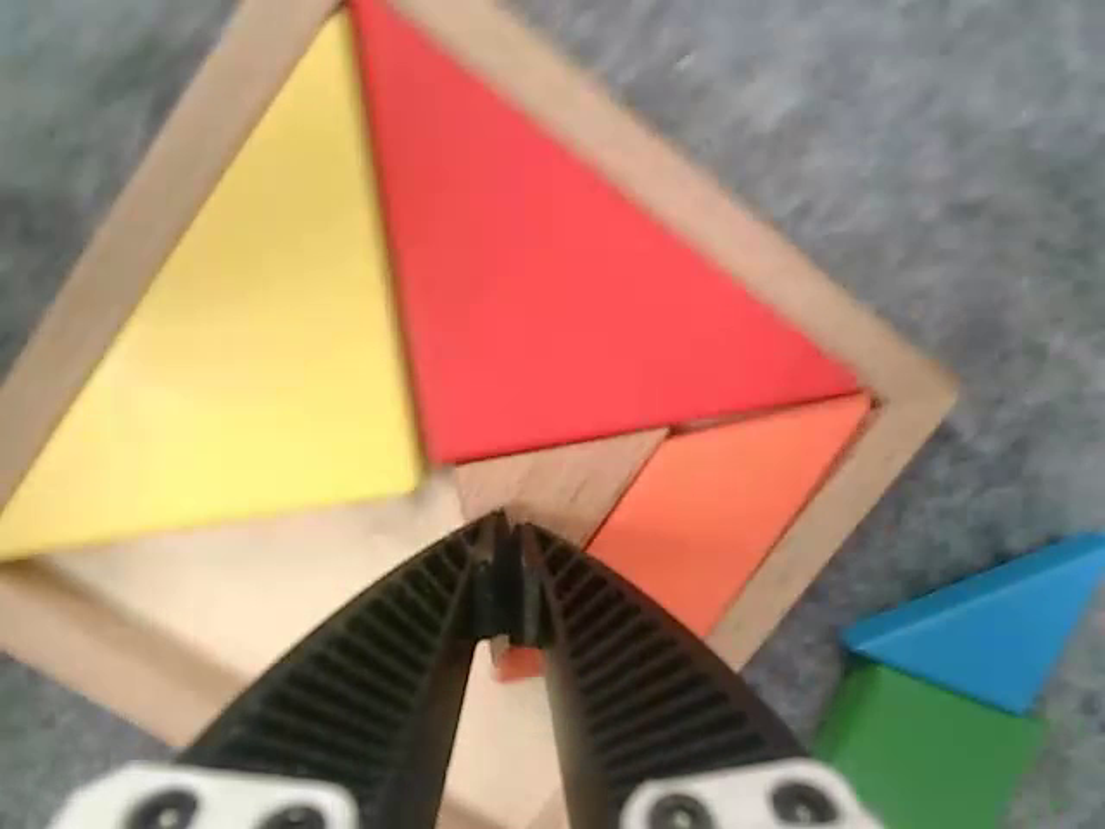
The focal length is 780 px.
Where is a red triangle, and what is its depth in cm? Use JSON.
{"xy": [553, 294], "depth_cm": 11.5}
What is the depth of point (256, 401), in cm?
11.6
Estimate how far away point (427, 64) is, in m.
0.108
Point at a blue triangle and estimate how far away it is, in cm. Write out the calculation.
Pixel: (993, 622)
Opposite edges: (969, 578), (1023, 712)
Span in pixels = √((1023 - 969)² + (712 - 578)²) = 144 px
Real span ≈ 2.6 cm
Depth = focal length × real span / span in pixels = 780 × 2.6 / 144 = 14.1 cm
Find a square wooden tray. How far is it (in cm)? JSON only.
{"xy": [907, 401], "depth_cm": 12.3}
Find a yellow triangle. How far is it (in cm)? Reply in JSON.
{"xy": [259, 346], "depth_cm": 11.5}
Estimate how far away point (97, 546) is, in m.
0.127
